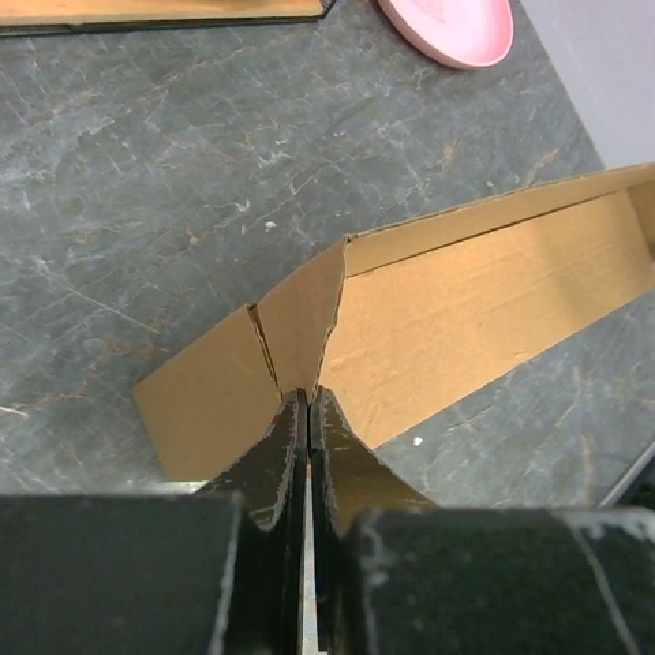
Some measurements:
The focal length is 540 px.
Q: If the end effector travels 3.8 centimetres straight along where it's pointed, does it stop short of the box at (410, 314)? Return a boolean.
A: true
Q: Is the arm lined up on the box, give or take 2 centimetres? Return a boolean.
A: false
